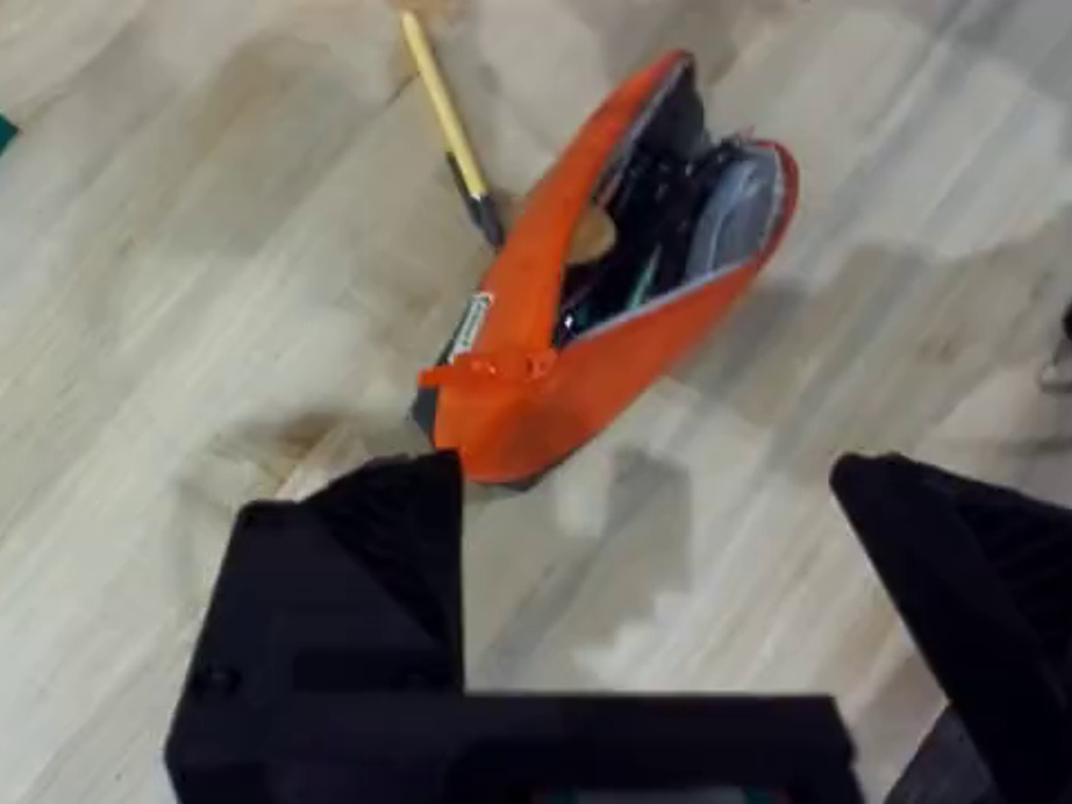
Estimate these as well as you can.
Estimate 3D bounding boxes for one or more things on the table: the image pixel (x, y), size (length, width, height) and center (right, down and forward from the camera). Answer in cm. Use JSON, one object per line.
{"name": "orange pencil case", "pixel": [546, 353], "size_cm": [21.9, 10.1, 9.9], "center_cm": [3.0, -5.7, 40.9]}

